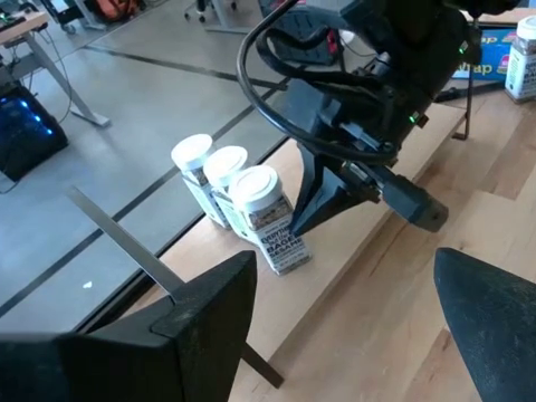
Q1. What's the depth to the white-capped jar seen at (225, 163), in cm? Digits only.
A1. 33.7

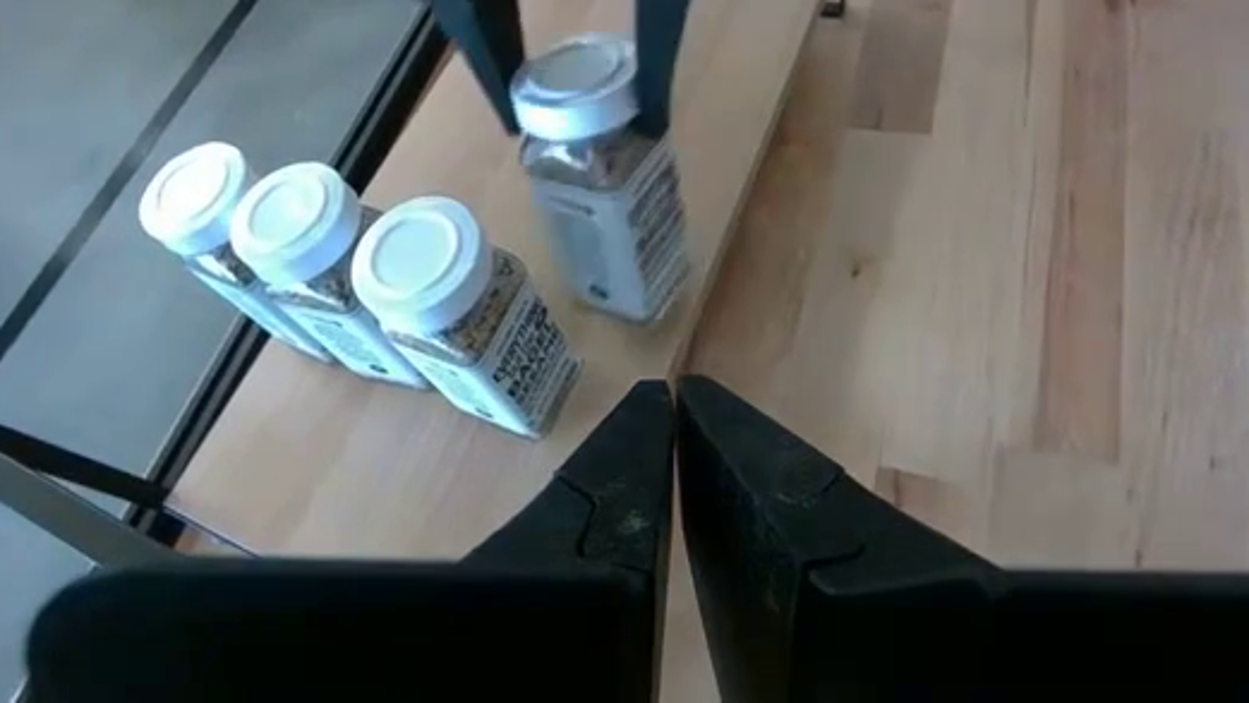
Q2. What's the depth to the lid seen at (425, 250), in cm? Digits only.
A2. 24.5

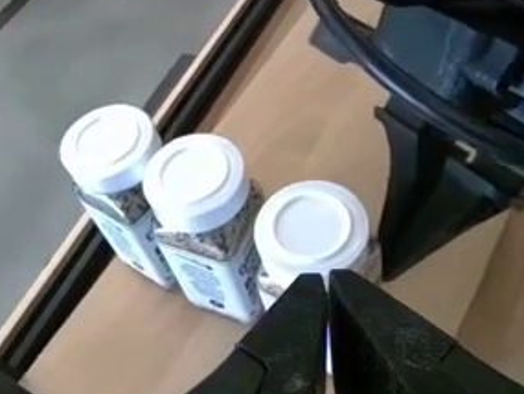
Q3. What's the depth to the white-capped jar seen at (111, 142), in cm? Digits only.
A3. 27.1

